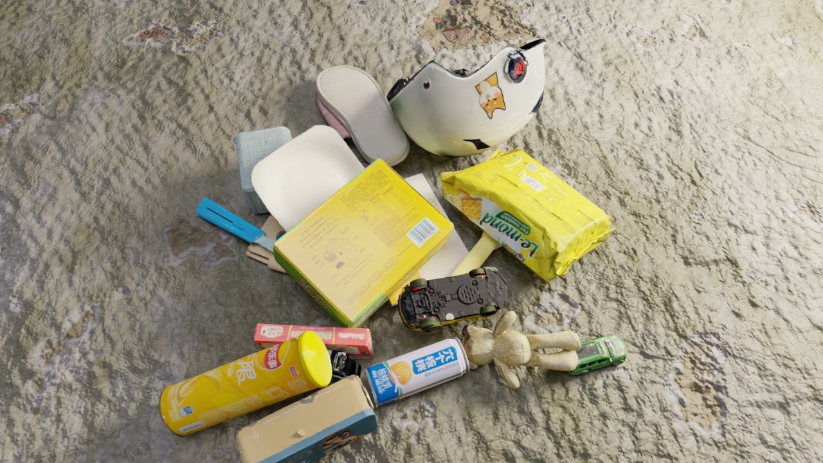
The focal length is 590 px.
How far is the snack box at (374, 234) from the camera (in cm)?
84.3
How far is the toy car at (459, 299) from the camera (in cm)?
81.3
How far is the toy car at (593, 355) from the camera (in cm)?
81.2
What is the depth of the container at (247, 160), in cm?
96.7
